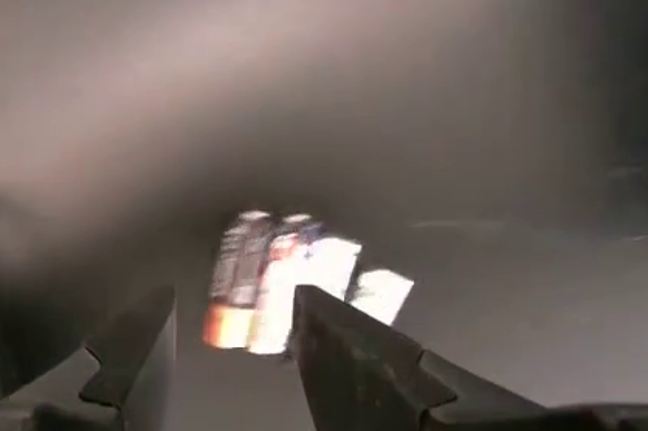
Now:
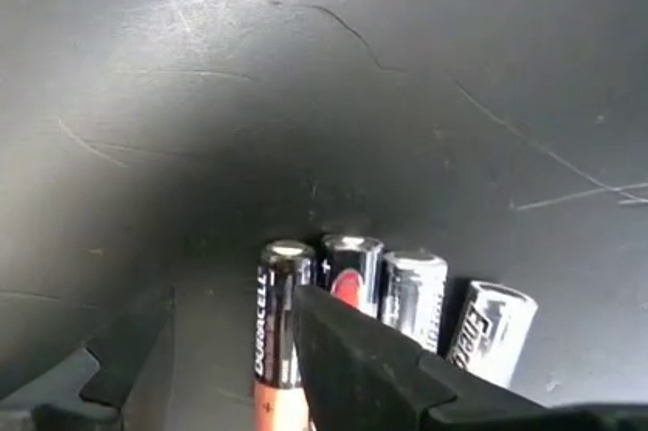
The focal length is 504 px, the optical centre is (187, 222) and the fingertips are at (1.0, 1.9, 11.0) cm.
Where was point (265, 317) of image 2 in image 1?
[229, 258]
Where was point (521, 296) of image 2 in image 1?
[403, 277]
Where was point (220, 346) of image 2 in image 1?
[189, 270]
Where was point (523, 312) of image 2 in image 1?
[399, 282]
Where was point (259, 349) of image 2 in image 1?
[220, 278]
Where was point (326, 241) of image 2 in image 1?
[283, 213]
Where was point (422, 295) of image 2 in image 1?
[341, 261]
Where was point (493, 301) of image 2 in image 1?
[382, 271]
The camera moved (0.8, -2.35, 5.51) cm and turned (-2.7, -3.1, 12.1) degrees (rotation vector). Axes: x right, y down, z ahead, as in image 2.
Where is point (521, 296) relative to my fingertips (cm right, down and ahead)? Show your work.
Same point in image 1: (403, 277)
Lens distortion: small
Corrected for the turn = (403, 277) rotated by (2.7, 3.1, -12.1) degrees = (440, 204)
Disparity in y = 204 − 296 = -92 px
Pixels from centre = 204 − 222 = -18 px
Depth = (focal length × move down − pixels from centre × move ahead) ÷ disparity = (504 × (-2.35) − (-18) × 5.51) ÷ (-92) = (-1184.4 − (-99.18)) ÷ (-92) = -1085.22 ÷ (-92) = 11.8 cm
Right of the camera ≈ 8.0 cm
Down from the camera ≈ 1.8 cm
From the fingertips = (right, down, depth) − fingertips = (8.0, 1.8, 11.8) − (1.0, 1.9, 11.0) = (7.0, -0.1, 0.8) cm
Would closing now pinch that exact spot? no
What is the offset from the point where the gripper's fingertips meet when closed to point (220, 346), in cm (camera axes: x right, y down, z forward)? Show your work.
Same point in image 1: (189, 270)
Lens distortion: small
Corrected for the turn = (189, 270) rotated by (2.7, 3.1, -12.1) degrees = (224, 242)
Disparity in y = 242 − 346 = -104 px
Pixels from centre = 242 − 222 = 20 px
Depth = (focal length × move down − pixels from centre × move ahead) ÷ disparity = (504 × (-2.35) − 20 × 5.51) ÷ (-104) = (-1184.4 − 110.2) ÷ (-104) = -1294.6 ÷ (-104) = 12.4 cm
Right of the camera = (x − centre x) × depth ÷ focal length = (220 − 187) × 12.4 ÷ 504 = 0.8 cm
Down from the camera = (y − centre y) × depth ÷ focal length = (346 − 222) × 12.4 ÷ 504 = 3.1 cm
From the fingertips = (right, down, depth) − fingertips = (0.8, 3.1, 12.4) − (1.0, 1.9, 11.0) = (-0.2, 1.2, 1.4) cm
Would closing now pinch that exact spot? maybe
